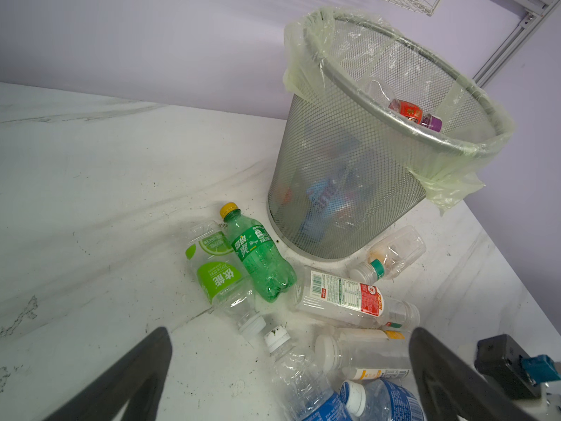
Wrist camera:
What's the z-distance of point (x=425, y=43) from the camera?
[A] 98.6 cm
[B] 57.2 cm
[B]
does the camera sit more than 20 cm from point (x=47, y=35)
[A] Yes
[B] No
[A]
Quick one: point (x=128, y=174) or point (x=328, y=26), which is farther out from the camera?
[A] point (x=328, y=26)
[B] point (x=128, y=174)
[B]
